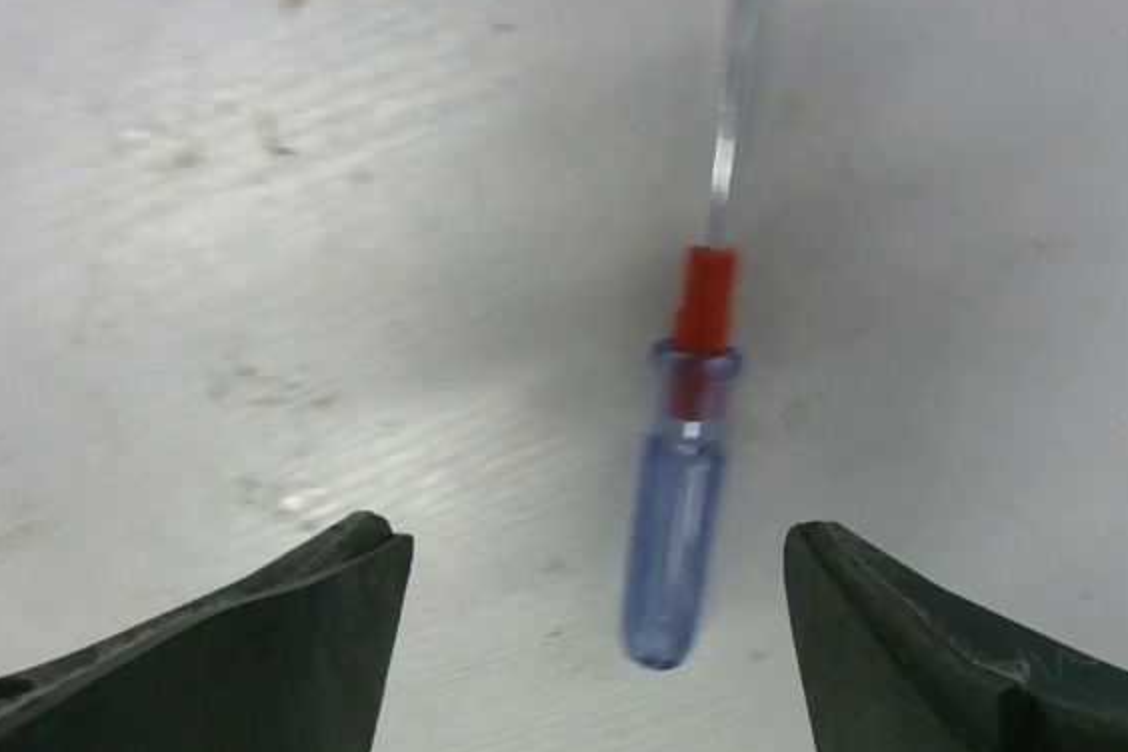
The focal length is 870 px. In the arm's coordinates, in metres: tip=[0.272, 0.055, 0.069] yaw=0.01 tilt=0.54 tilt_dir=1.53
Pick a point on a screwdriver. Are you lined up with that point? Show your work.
Screwdriver: at (677, 525)
Where the gripper would land: (585, 412)
Error right in the picture ~ 0.023 m
Error up in the picture ~ -0.029 m
Picture right, in the arm's axes = (cos(yaw), sin(yaw)) = (cos(0.01), sin(0.01)) = (1.000, 0.010)
Picture up, in the arm's axes = (-sin(yaw), cos(yaw)) = (-0.010, 1.000)
Move = error right * picture right + error up * picture up = 0.023 * (1.000, 0.010) + (-0.029) * (-0.010, 1.000) = (0.023, -0.029) m
New position = tip + move = (0.272, 0.055) + (0.023, -0.029) = (0.295, 0.026) m
Length of the move = sqrt(0.023**2 + (-0.029)**2) = 0.037 m
Lined up (within 0.02 m)? 0.037 >= 0.02, so no
